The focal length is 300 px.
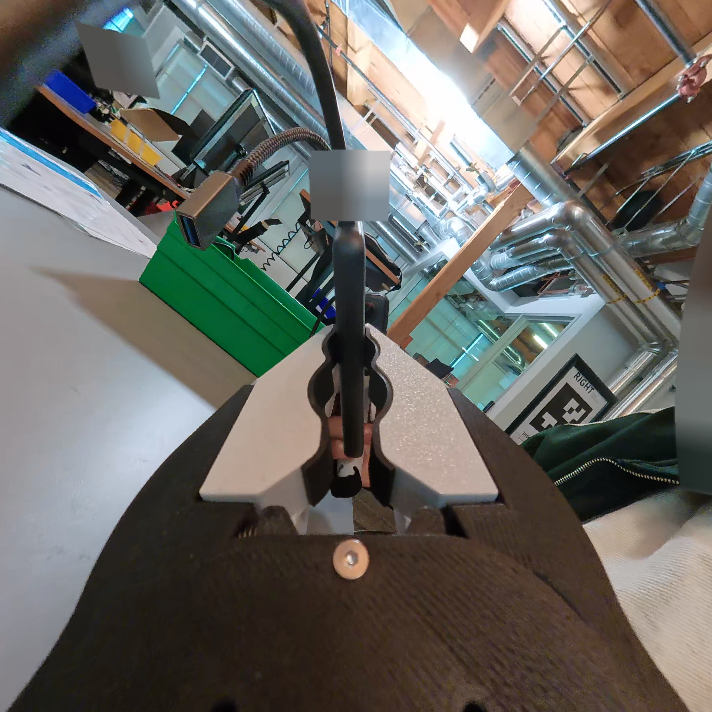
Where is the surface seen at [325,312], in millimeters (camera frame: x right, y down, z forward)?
(-291, -423, 2874)

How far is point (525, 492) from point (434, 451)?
2.1 centimetres

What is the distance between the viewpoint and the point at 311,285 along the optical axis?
179.5 cm

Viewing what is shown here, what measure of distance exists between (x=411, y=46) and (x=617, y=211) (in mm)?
2200

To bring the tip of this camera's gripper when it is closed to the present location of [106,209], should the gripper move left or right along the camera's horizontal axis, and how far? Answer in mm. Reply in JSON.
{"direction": "left", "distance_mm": 451}

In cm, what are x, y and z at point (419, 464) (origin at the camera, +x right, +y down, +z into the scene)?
(1.5, 2.5, 7.0)

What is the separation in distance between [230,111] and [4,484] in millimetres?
1271

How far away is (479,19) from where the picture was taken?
216.4cm

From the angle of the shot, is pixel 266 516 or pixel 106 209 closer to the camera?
pixel 266 516

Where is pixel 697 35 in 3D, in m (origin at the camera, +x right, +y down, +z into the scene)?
(1.985, -1.862, 1.735)

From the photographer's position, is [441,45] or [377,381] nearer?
[377,381]

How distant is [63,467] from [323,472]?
161mm

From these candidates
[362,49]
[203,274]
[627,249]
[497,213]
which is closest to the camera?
[203,274]

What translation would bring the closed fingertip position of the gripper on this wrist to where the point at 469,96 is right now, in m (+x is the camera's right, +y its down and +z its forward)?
(0.831, -1.886, 2.039)

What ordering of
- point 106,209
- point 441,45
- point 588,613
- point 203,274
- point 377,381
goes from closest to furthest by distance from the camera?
point 588,613 < point 377,381 < point 203,274 < point 106,209 < point 441,45

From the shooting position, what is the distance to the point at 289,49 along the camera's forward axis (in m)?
4.006

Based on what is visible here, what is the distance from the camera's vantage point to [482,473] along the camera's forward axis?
0.068m

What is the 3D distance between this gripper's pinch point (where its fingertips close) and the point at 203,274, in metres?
0.317

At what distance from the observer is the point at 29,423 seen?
15.4cm

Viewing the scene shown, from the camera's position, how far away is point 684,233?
75.46 inches

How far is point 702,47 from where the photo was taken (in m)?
1.672

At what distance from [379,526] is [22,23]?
1.329ft

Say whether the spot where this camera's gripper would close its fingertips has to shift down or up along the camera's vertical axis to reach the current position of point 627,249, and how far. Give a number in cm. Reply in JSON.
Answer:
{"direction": "up", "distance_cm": 81.3}

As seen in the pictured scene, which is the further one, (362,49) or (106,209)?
(362,49)

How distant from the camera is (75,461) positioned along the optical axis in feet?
0.511

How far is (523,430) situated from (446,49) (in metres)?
2.737

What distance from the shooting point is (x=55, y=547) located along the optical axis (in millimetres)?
123
